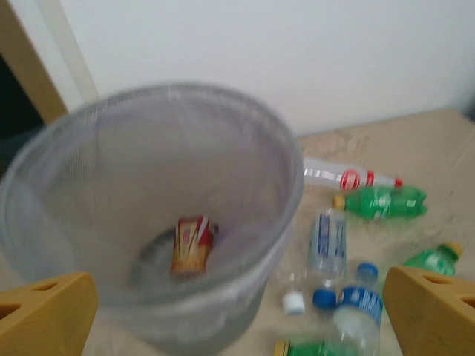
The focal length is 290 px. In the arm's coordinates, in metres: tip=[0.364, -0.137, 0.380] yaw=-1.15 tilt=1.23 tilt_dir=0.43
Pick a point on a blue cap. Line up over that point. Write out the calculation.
Blue cap: pixel (323, 300)
Spot straight below the gripper: below the picture
Error right in the picture ≈ 0.119 m
Error up in the picture ≈ 0.120 m
Picture right, in the arm's axes = (cos(yaw), sin(yaw)) = (cos(-1.15), sin(-1.15)) = (0.408, -0.913)
Picture up, in the arm's axes = (-sin(yaw), cos(yaw)) = (0.913, 0.408)
Move = error right × picture right + error up × picture up = 0.119 × (0.408, -0.913) + 0.120 × (0.913, 0.408) = (0.158, -0.060) m
Target = tip + move = (0.364, -0.137) + (0.158, -0.060) = (0.522, -0.197) m
Distance to move = √(0.158² + (-0.060)²) = 0.169 m
Lined up already (within 0.02 m)? 0.169 ≥ 0.02, so no
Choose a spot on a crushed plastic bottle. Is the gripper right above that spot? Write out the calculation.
Crushed plastic bottle: pixel (353, 333)
Spot straight below the gripper: below the picture
Error right in the picture ≈ 0.143 m
Error up in the picture ≈ 0.071 m
Picture right, in the arm's axes = (cos(yaw), sin(yaw)) = (cos(-1.15), sin(-1.15)) = (0.408, -0.913)
Picture up, in the arm's axes = (-sin(yaw), cos(yaw)) = (0.913, 0.408)
Move = error right × picture right + error up × picture up = 0.143 × (0.408, -0.913) + 0.071 × (0.913, 0.408) = (0.123, -0.102) m
Target = tip + move = (0.364, -0.137) + (0.123, -0.102) = (0.487, -0.239) m
Distance to move = √(0.123² + (-0.102)²) = 0.160 m
Lined up (within 0.02 m)? 0.160 ≥ 0.02, so no
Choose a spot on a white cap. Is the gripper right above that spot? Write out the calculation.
White cap: pixel (292, 300)
Spot straight below the gripper: below the picture
Error right in the picture ≈ 0.074 m
Error up in the picture ≈ 0.117 m
Picture right, in the arm's axes = (cos(yaw), sin(yaw)) = (cos(-1.15), sin(-1.15)) = (0.408, -0.913)
Picture up, in the arm's axes = (-sin(yaw), cos(yaw)) = (0.913, 0.408)
Move = error right × picture right + error up × picture up = 0.074 × (0.408, -0.913) + 0.117 × (0.913, 0.408) = (0.137, -0.020) m
Target = tip + move = (0.364, -0.137) + (0.137, -0.020) = (0.501, -0.157) m
Distance to move = √(0.137² + (-0.020)²) = 0.138 m
Lined up (within 0.02 m)? 0.138 ≥ 0.02, so no
